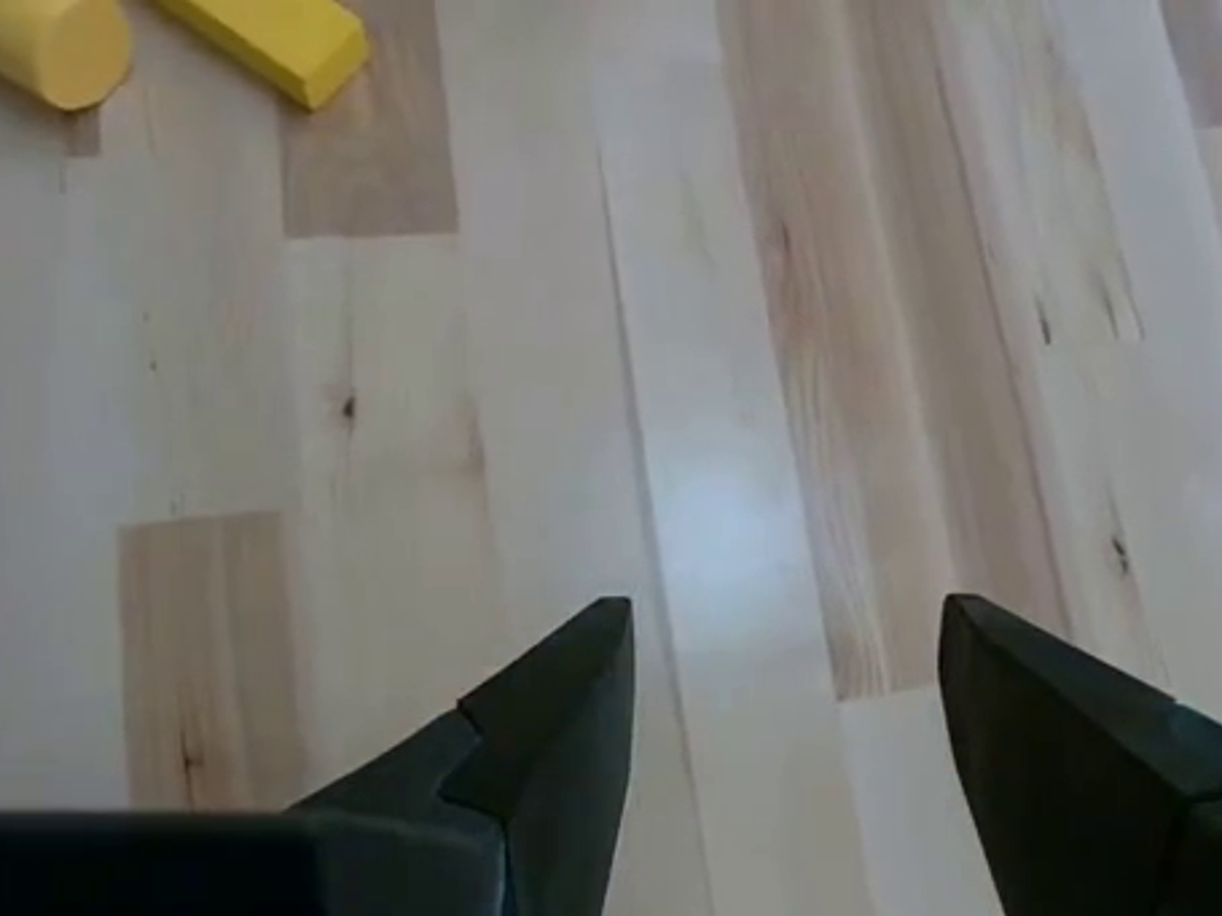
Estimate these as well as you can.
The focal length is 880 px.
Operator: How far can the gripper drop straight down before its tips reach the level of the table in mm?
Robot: 129
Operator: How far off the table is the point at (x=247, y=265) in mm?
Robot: 0
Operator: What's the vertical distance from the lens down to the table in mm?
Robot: 235
